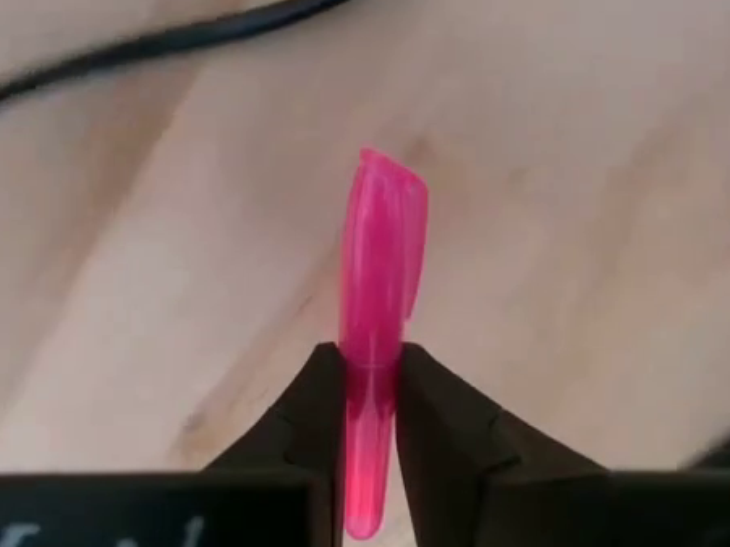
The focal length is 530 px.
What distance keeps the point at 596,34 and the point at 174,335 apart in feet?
0.405

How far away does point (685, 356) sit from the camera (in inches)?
6.45

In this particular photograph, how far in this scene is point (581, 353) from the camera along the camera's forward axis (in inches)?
6.22

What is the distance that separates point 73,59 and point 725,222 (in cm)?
16.2

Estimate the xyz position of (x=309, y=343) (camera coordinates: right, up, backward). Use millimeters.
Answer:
(-15, -19, -144)

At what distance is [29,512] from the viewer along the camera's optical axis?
0.033 metres

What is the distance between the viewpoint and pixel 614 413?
0.171 meters

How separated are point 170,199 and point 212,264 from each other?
1.9 centimetres

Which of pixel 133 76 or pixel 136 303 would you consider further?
pixel 136 303

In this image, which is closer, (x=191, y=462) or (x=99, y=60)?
(x=99, y=60)

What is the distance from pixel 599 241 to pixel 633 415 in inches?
2.63

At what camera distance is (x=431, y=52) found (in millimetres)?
114

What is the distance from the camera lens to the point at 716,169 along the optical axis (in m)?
0.136

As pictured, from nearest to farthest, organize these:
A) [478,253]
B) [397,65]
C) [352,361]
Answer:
[352,361] → [397,65] → [478,253]

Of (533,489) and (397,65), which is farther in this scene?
(397,65)

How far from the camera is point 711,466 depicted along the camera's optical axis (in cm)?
18.8

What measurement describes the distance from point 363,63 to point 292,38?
16 millimetres

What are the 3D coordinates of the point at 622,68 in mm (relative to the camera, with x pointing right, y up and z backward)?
(57, 46, -121)

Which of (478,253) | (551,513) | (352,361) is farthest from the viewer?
(478,253)

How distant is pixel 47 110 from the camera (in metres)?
0.108

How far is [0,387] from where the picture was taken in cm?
13.7

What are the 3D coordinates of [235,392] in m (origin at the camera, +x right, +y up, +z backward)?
(-0.038, -0.034, -0.148)
